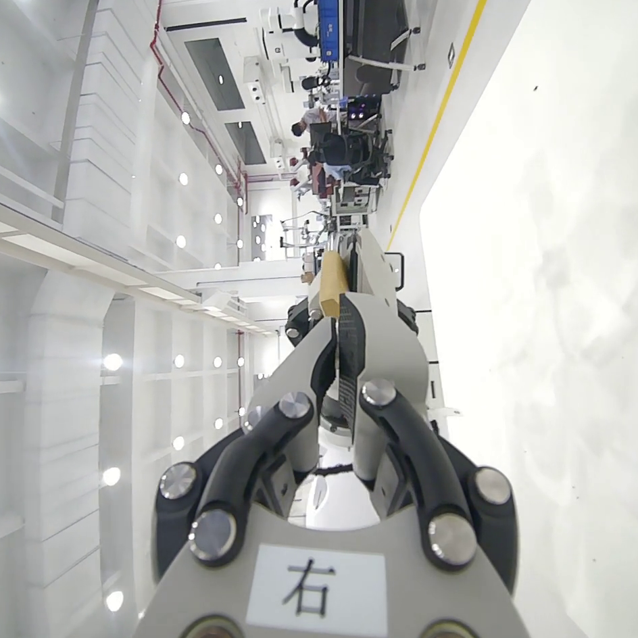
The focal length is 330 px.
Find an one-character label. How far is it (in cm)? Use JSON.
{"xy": [301, 588], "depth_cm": 6.1}
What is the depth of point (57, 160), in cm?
352.7
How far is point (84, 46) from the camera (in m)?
3.65
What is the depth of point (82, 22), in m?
3.65
